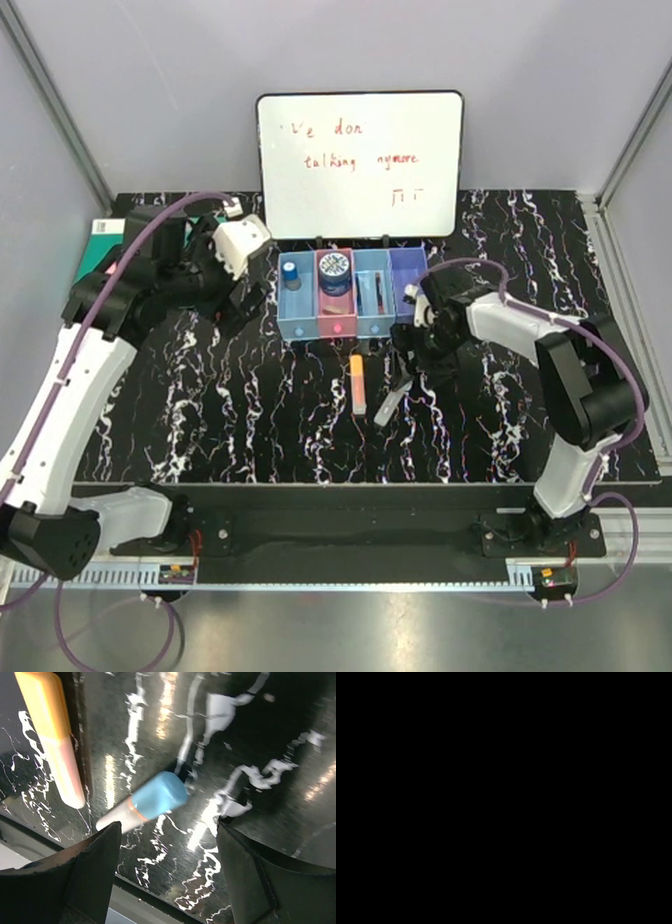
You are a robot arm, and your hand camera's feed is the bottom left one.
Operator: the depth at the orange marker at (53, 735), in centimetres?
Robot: 13.8 centimetres.
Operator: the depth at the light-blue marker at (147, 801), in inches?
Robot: 5.4 inches.
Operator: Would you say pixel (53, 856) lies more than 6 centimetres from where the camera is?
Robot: Yes.
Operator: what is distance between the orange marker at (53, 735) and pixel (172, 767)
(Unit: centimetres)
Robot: 8.4 centimetres.
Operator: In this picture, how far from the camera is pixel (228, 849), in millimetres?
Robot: 120 millimetres.
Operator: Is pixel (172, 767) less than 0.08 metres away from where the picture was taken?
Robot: No.
